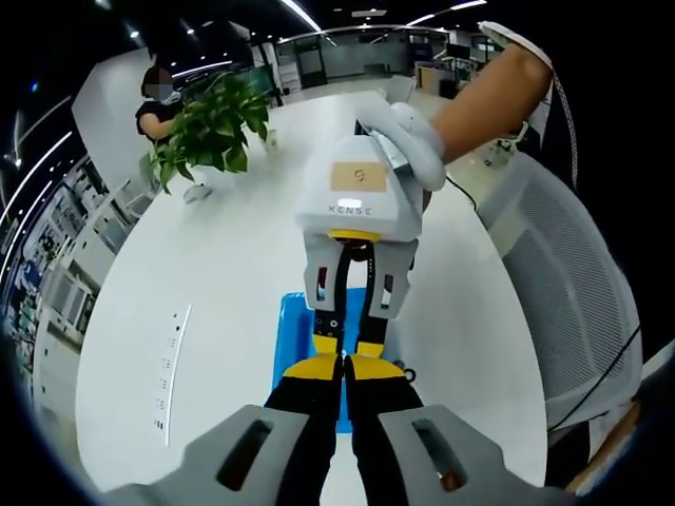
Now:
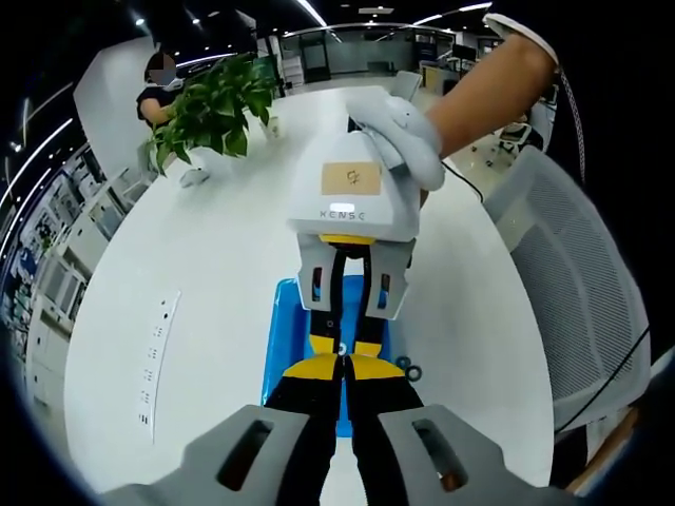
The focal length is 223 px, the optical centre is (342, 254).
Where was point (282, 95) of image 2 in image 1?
[279, 104]
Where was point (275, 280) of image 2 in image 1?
[280, 294]
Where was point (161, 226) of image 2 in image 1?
[168, 241]
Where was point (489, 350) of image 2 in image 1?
[482, 353]
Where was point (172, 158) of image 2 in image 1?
[175, 175]
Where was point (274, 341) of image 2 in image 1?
[281, 349]
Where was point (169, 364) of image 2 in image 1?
[183, 373]
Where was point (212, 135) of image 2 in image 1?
[213, 153]
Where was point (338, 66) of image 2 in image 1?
[334, 70]
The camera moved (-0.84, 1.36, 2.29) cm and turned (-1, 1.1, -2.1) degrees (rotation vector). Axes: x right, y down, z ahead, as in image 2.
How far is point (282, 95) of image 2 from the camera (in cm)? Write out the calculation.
Match in image 1: (279, 104)
Lens distortion: too large to triangulate
Estimated depth: about 140.3 cm
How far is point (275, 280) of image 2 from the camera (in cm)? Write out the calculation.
Match in image 1: (280, 294)
Lens distortion: small
Corrected for the turn = (280, 294) rotated by (1, -1.1, 2.1) degrees = (274, 288)
Shift in y = 288 - 280 = 8 px, too small to triangulate
Estimated depth: about 31.7 cm
